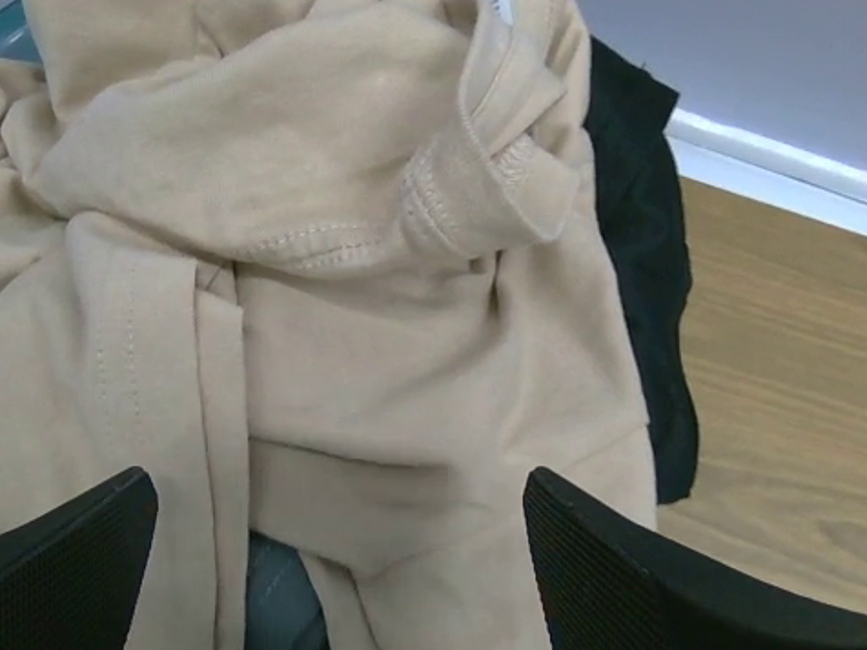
Along the gripper's pointing direction, the teal basket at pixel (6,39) lies ahead of the fingertips by 160 mm.
The lateral shift required before the jaws line up with the teal basket is 113 mm left.
